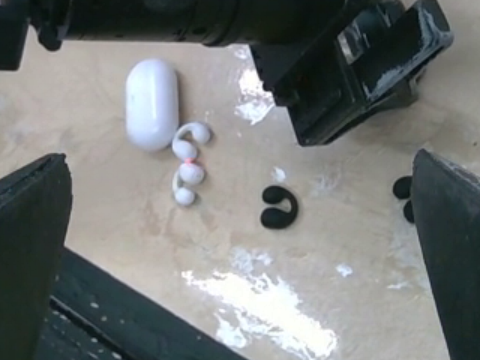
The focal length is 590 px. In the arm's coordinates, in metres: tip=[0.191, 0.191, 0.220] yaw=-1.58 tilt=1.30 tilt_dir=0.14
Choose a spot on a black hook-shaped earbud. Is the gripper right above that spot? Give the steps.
Black hook-shaped earbud: pixel (278, 219)
Going straight down, the gripper lands at: (419, 254)
Offset right in the picture ≈ -0.079 m
Offset up in the picture ≈ 0.024 m
Picture right, in the arm's axes = (cos(yaw), sin(yaw)) = (cos(-1.58), sin(-1.58)) = (-0.009, -1.000)
Picture up, in the arm's axes = (-sin(yaw), cos(yaw)) = (1.000, -0.009)
Move = offset right × picture right + offset up × picture up = -0.079 × (-0.009, -1.000) + 0.024 × (1.000, -0.009) = (0.025, 0.079) m
Target = tip + move = (0.191, 0.191) + (0.025, 0.079) = (0.216, 0.270) m
Length of the move = √(0.025² + 0.079²) = 0.083 m
Lined up (within 0.02 m)? 0.083 ≥ 0.02, so no
